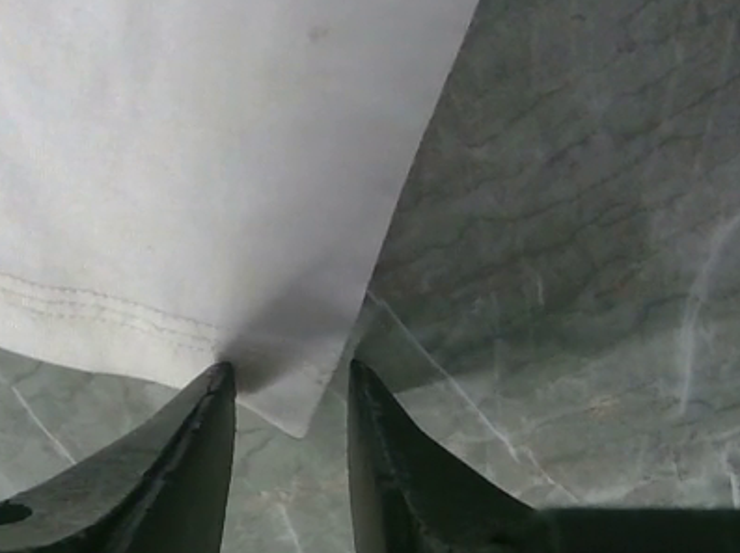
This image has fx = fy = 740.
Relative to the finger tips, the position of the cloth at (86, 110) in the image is higher.
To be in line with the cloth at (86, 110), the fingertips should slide 1.3 inches left.
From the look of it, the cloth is 4.7 inches from the camera.
